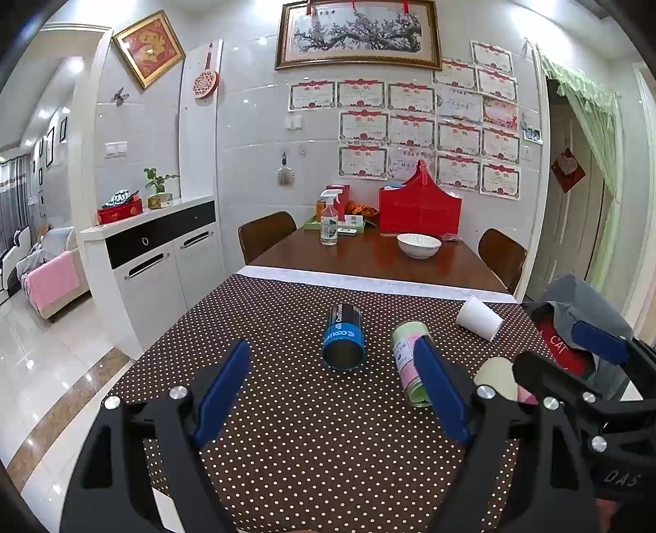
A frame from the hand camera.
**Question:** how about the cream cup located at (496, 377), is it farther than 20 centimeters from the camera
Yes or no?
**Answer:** yes

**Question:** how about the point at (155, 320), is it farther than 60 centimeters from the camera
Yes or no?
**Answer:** yes

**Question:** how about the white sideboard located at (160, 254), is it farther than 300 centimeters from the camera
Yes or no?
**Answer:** no

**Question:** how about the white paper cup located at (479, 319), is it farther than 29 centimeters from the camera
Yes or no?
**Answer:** yes

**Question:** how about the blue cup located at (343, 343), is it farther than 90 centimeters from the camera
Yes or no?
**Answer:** no

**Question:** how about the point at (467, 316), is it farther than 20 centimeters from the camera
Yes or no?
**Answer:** yes

